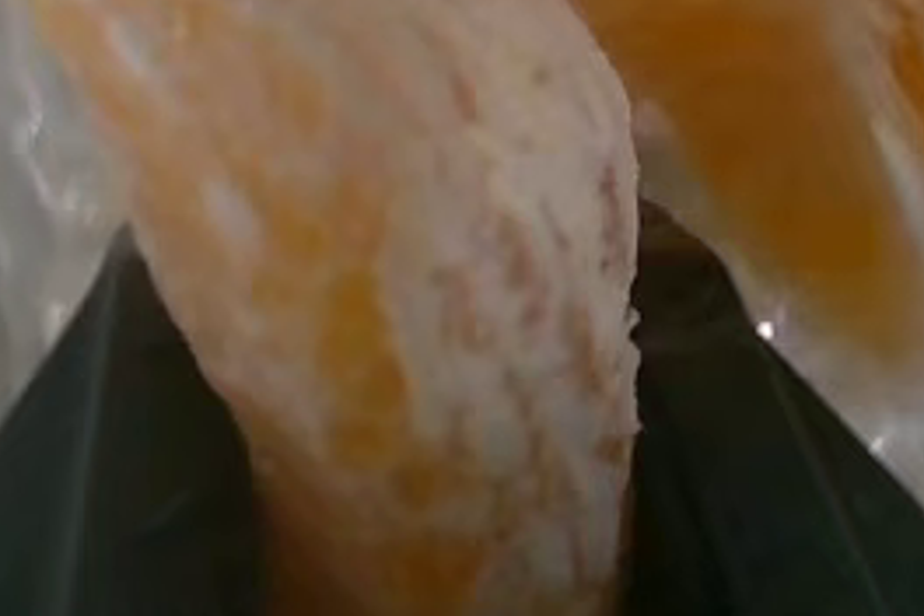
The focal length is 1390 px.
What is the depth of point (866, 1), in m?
0.081
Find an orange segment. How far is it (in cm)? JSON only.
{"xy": [365, 124], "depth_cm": 5.9}
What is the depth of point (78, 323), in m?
0.072
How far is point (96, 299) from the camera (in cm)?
7.3
